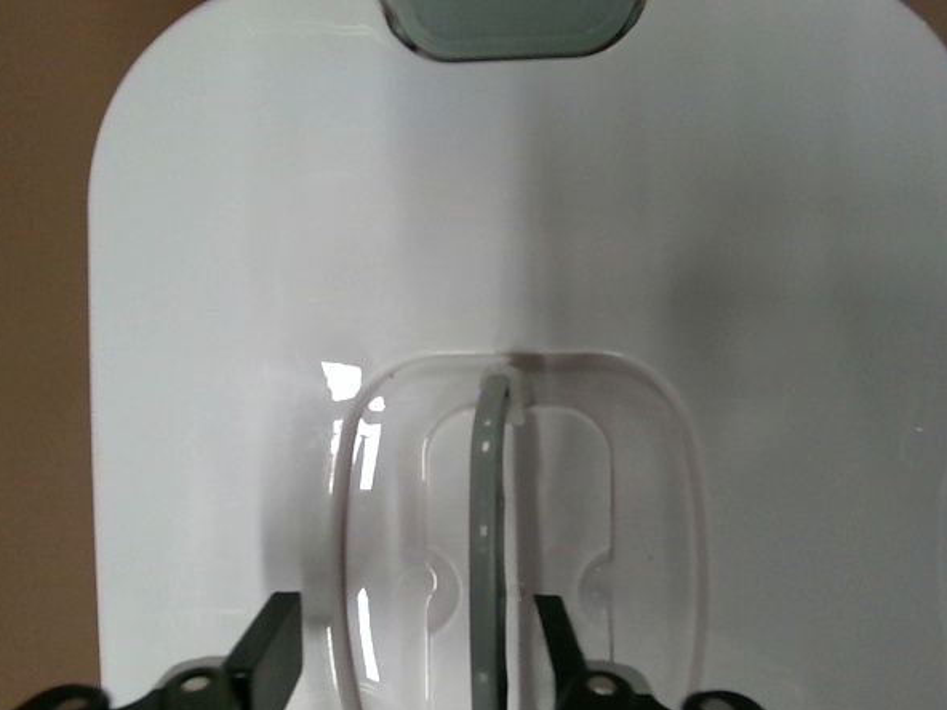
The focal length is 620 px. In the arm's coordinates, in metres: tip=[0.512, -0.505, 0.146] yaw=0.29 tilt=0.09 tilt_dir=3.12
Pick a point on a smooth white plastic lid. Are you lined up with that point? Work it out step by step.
Smooth white plastic lid: pixel (259, 240)
Where the gripper would land: (416, 623)
Error right in the picture ~ -0.039 m
Error up in the picture ~ 0.103 m
Picture right, in the arm's axes = (cos(yaw), sin(yaw)) = (cos(0.29), sin(0.29)) = (0.958, 0.286)
Picture up, in the arm's axes = (-sin(yaw), cos(yaw)) = (-0.286, 0.958)
Move = error right * picture right + error up * picture up = -0.039 * (0.958, 0.286) + 0.103 * (-0.286, 0.958) = (-0.067, 0.088) m
Goal = tip + move = (0.512, -0.505) + (-0.067, 0.088) = (0.445, -0.417) m
Distance to move = sqrt((-0.067)**2 + 0.088**2) = 0.111 m
Lined up (within 0.02 m)? 0.111 >= 0.02, so no
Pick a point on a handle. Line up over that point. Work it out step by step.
Handle: pixel (488, 592)
Where the gripper would land: (416, 623)
Error right in the picture ~ 0.020 m
Error up in the picture ~ 0.018 m
Picture right, in the arm's axes = (cos(yaw), sin(yaw)) = (cos(0.29), sin(0.29)) = (0.958, 0.286)
Picture up, in the arm's axes = (-sin(yaw), cos(yaw)) = (-0.286, 0.958)
Move = error right * picture right + error up * picture up = 0.020 * (0.958, 0.286) + 0.018 * (-0.286, 0.958) = (0.014, 0.023) m
Goal = tip + move = (0.512, -0.505) + (0.014, 0.023) = (0.526, -0.482) m
Distance to move = sqrt(0.014**2 + 0.023**2) = 0.027 m
Lined up before moving (within 0.02 m)? 0.027 >= 0.02, so no
